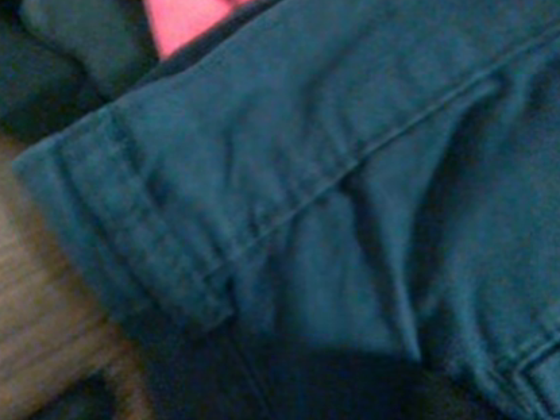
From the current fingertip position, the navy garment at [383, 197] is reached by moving 2.5 centimeters to the right, 3.8 centimeters up and 1.6 centimeters forward.
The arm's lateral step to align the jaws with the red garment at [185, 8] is 2.0 centimeters to the left.
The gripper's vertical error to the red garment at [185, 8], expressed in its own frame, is 7.6 centimeters up.
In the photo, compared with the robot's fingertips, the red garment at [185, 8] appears higher.
